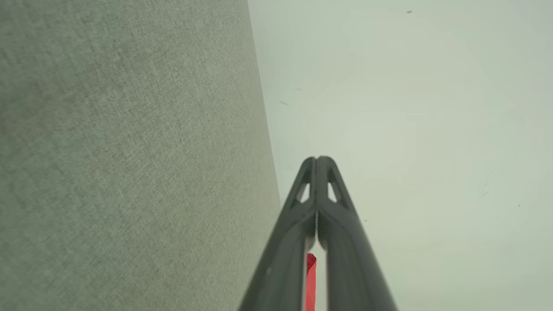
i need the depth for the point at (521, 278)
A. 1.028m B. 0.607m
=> B
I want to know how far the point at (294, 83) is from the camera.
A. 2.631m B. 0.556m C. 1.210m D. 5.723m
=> B
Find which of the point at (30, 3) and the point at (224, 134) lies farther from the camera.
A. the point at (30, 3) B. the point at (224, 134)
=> B
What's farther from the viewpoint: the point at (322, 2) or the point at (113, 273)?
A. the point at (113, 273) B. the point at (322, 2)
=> B
